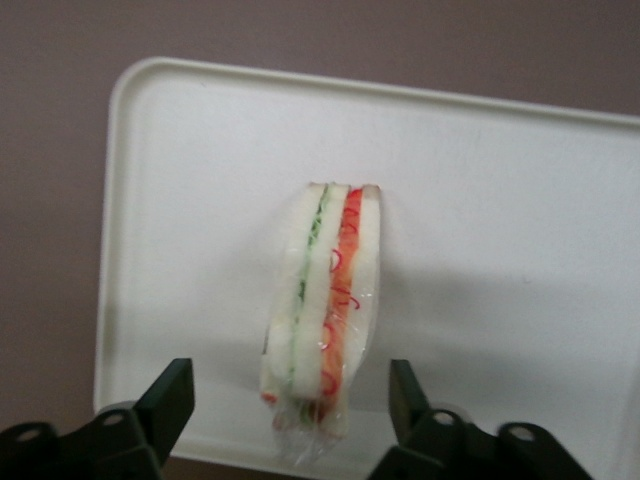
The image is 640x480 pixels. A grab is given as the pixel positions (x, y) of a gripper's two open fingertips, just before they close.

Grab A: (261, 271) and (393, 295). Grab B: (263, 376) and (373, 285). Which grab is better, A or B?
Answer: A

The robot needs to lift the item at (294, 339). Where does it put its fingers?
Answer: [[253, 309], [390, 329]]

